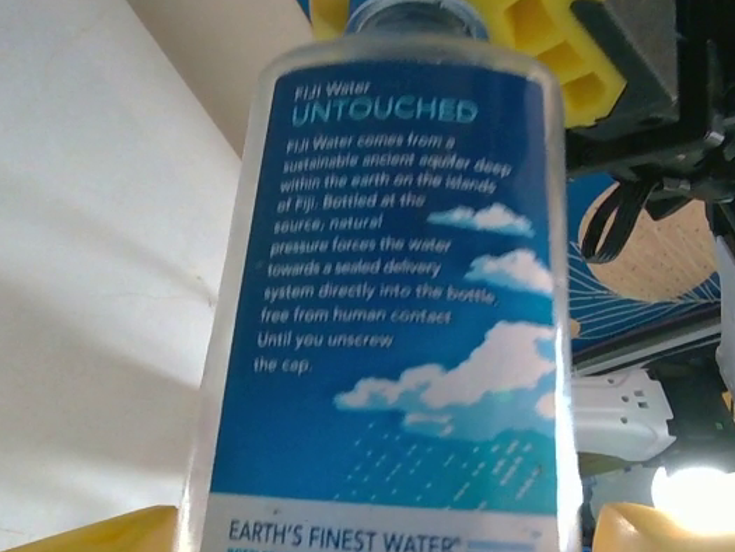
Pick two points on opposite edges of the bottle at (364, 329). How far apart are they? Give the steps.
Actual size ≈ 4.5 cm
Opposite edges: (214, 329), (564, 329)
Size in the image = 564 - 214 = 350 px
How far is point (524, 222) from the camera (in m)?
0.072
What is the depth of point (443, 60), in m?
0.078
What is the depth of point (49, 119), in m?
0.393
